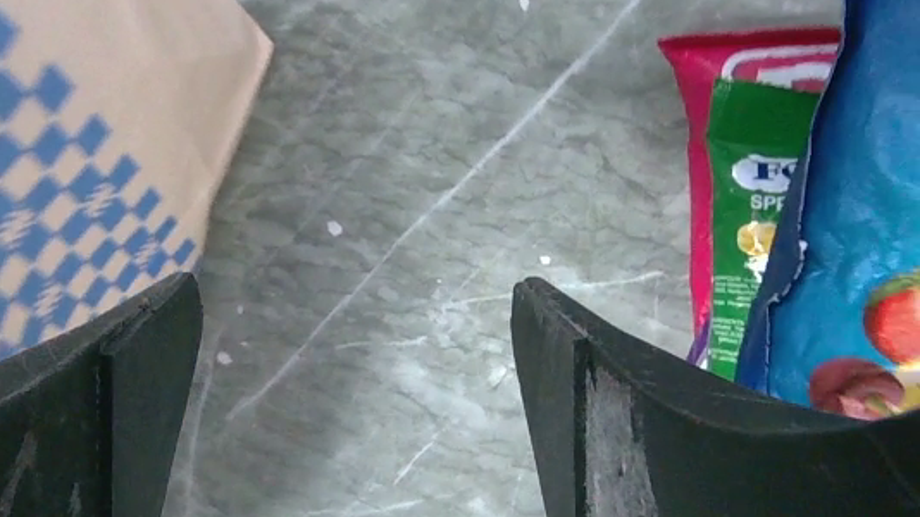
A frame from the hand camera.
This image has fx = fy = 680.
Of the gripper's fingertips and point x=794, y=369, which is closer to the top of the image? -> The gripper's fingertips are closer to the top edge than point x=794, y=369.
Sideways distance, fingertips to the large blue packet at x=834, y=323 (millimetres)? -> Roughly 115 millimetres to the right.
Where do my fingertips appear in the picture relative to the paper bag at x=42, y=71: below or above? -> In the picture, the fingertips are below the paper bag at x=42, y=71.
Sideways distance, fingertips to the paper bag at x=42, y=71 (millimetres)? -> Roughly 93 millimetres to the left.
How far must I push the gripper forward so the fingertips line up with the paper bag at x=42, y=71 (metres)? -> That'd be 0.068 metres.
